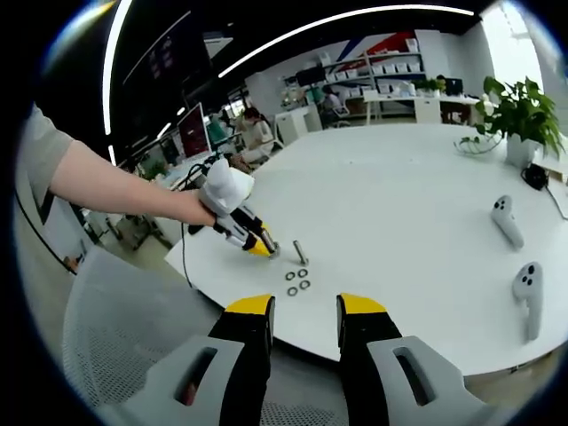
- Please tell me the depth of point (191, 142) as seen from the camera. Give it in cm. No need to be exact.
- 81 centimetres
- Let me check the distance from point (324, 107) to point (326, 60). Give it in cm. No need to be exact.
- 220 centimetres
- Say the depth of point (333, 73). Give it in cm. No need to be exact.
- 436 centimetres
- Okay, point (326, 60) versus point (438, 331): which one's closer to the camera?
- Point (438, 331)
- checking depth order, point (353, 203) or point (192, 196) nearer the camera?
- Point (192, 196)
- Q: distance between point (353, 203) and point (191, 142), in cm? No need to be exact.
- 85 centimetres
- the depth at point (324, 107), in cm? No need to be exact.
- 383 centimetres
